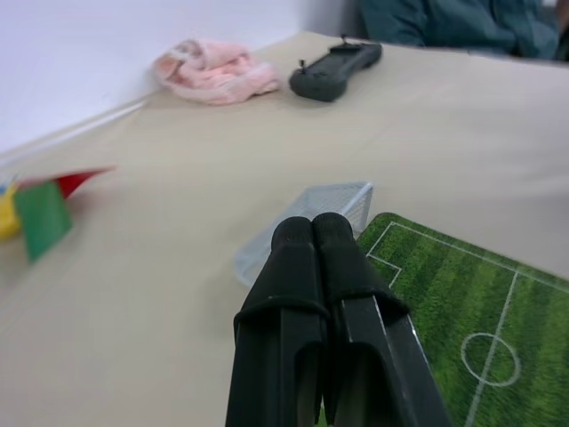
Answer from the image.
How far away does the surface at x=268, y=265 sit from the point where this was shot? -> 75 mm
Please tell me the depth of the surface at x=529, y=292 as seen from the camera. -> 271 mm
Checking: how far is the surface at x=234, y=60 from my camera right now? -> 607 mm
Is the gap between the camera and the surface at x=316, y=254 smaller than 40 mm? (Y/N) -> N
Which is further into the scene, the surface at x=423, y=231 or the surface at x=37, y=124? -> the surface at x=37, y=124
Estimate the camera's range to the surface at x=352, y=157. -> 459 mm
